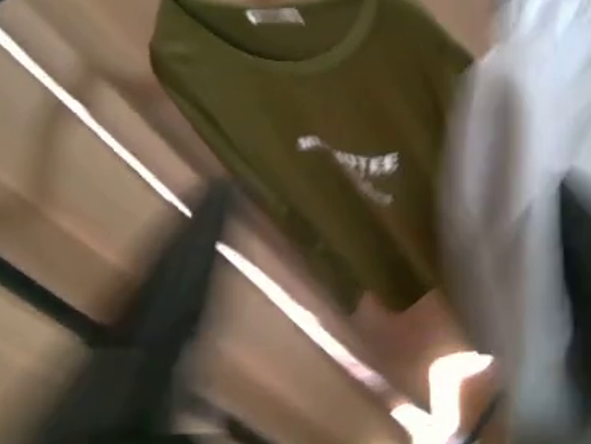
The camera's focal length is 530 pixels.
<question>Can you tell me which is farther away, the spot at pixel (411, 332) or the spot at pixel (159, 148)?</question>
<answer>spot at pixel (411, 332)</answer>
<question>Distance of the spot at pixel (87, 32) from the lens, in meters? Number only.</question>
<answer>0.562</answer>
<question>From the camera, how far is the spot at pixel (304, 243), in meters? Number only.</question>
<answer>0.831</answer>
